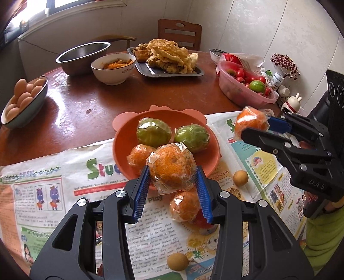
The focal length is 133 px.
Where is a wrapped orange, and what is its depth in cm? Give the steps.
Pixel: (139, 156)
Opposite edges: (131, 167), (146, 145)
Size in the image = sqrt((146 - 131)^2 + (167 - 145)^2) = 27 px
Physical size: about 3.2 cm
Depth = focal length * physical size / size in the image = 133 * 3.2 / 27 = 15.8 cm
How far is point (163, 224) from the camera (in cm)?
14.2
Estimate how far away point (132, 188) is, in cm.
8.5
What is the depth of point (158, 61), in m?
0.349
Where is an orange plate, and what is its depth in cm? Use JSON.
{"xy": [124, 138], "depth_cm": 18.6}
